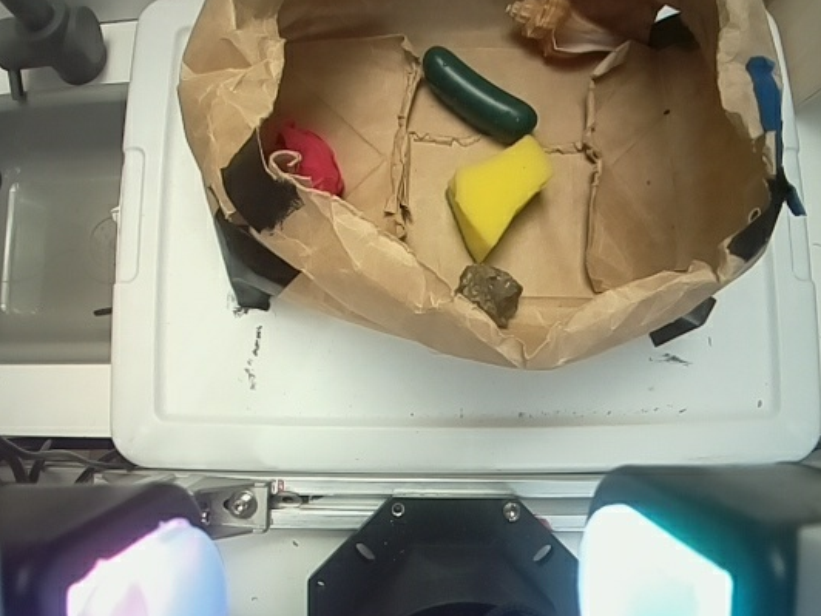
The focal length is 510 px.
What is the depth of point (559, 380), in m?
0.279
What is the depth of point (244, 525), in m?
0.273
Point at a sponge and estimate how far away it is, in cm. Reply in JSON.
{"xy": [488, 192], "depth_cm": 26.0}
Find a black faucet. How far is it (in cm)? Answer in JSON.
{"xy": [45, 34], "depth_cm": 28.4}
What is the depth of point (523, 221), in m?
0.284
